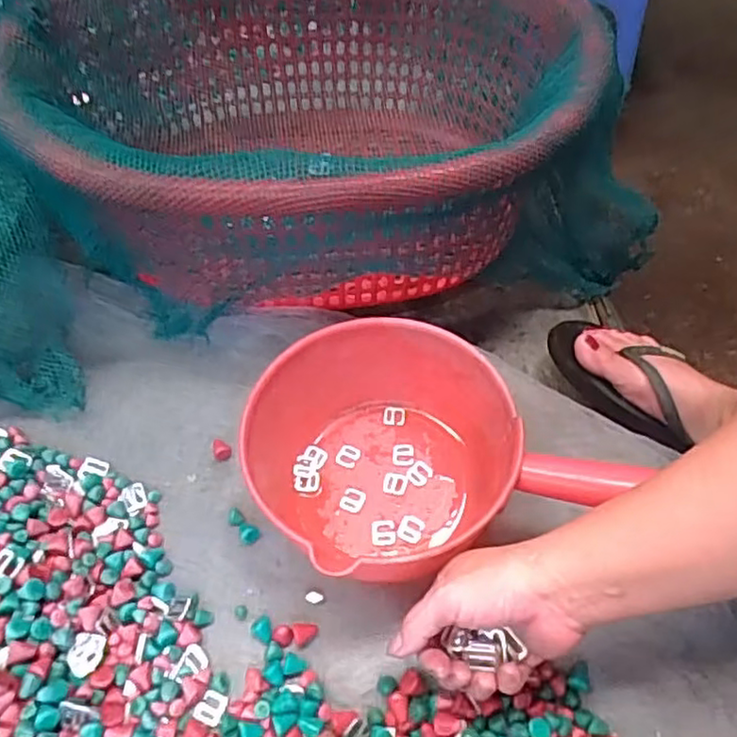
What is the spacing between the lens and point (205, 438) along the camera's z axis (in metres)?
0.549

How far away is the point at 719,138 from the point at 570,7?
2.047ft

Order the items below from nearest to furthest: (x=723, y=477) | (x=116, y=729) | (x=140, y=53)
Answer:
(x=723, y=477), (x=116, y=729), (x=140, y=53)

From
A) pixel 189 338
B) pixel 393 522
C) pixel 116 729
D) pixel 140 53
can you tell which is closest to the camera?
pixel 116 729

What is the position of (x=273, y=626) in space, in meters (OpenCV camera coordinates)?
(-0.066, 0.179, 0.471)

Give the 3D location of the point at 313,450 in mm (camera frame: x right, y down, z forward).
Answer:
(-44, 67, 542)

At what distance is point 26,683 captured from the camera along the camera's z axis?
42.2 cm

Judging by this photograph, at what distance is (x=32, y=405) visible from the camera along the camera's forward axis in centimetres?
55.6

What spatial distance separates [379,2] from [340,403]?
457mm

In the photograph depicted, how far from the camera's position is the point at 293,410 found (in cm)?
52.9

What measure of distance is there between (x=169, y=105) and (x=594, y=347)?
1.776 feet

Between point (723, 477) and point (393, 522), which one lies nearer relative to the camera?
point (723, 477)

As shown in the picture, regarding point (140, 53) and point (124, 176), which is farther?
point (140, 53)

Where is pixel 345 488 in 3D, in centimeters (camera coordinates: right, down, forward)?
(-1.8, 9.5, 53.1)

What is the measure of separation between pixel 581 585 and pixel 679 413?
245 mm

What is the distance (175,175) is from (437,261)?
0.794 ft

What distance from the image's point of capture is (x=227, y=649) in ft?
1.514

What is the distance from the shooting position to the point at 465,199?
0.492 m

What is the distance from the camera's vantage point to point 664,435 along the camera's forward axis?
20.58 inches

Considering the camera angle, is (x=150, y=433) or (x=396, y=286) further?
(x=396, y=286)

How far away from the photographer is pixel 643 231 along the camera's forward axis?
0.655m

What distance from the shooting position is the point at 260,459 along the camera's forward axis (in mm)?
521

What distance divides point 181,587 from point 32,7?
490 mm
